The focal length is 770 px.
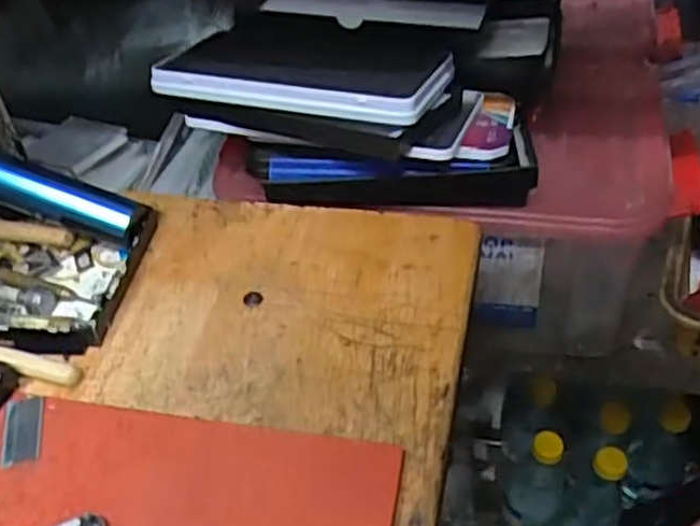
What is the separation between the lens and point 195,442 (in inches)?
13.88

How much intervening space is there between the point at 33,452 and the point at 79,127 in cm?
38.3

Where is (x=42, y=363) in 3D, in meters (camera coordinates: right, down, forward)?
(-0.157, 0.051, 0.385)

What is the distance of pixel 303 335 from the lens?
401mm

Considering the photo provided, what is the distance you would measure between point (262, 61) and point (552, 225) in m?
0.217

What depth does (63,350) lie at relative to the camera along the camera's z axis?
0.398 metres

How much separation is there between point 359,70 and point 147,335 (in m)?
0.221

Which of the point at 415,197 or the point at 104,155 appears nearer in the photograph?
the point at 415,197

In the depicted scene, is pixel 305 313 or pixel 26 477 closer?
pixel 26 477

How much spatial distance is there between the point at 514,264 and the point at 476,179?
84 millimetres

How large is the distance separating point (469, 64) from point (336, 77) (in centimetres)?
9.3

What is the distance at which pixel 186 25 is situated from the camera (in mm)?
751

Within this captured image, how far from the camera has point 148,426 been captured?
1.184 feet

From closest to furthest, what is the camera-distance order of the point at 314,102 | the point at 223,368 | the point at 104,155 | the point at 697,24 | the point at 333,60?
1. the point at 223,368
2. the point at 314,102
3. the point at 333,60
4. the point at 104,155
5. the point at 697,24

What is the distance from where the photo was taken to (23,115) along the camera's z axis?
687mm

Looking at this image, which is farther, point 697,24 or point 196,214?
point 697,24

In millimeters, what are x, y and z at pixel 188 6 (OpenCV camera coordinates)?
(-161, -254, 765)

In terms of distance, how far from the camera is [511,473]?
861mm

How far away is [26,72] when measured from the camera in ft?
2.360

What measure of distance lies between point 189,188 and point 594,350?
13.53 inches

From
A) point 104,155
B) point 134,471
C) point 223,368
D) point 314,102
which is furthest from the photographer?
point 104,155

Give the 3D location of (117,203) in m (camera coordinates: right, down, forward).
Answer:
(-0.135, -0.034, 0.442)

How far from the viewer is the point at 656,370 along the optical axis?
23.22 inches
